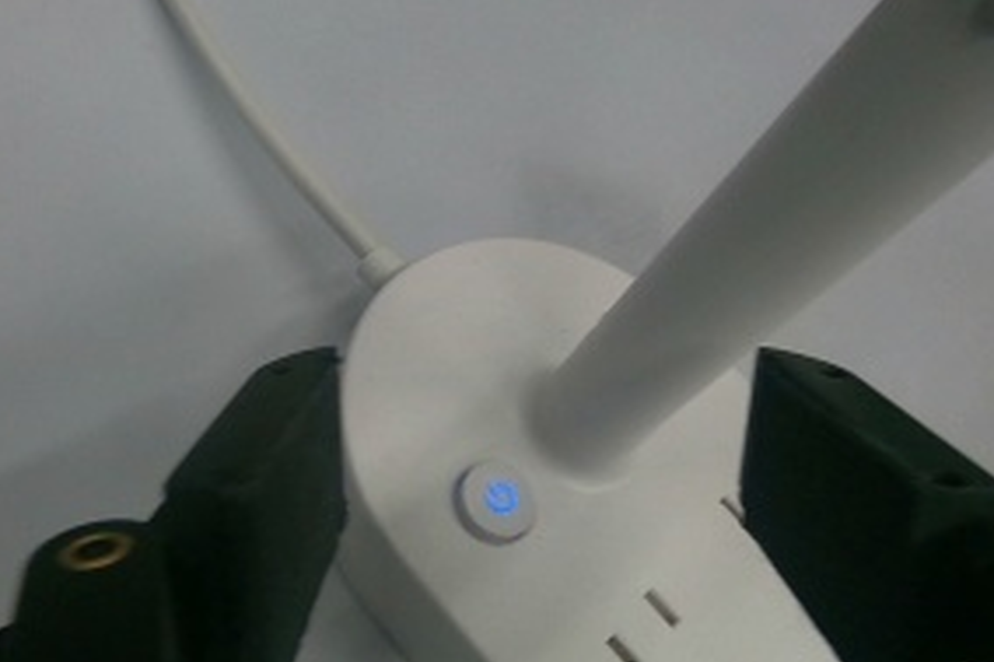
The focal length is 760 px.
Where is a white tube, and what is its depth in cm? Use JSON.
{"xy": [957, 64], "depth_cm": 7.8}
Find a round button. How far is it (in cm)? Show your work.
Location: (495, 492)
Edge pixels: (495, 464), (495, 541)
Apparent span = 541 - 464 = 77 px
Actual span ~ 1.4 cm
Depth = focal length * actual span / apparent span = 760 * 1.4 / 77 = 13.8 cm
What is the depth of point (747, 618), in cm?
15.0
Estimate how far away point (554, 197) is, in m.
0.243
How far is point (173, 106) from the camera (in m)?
0.204
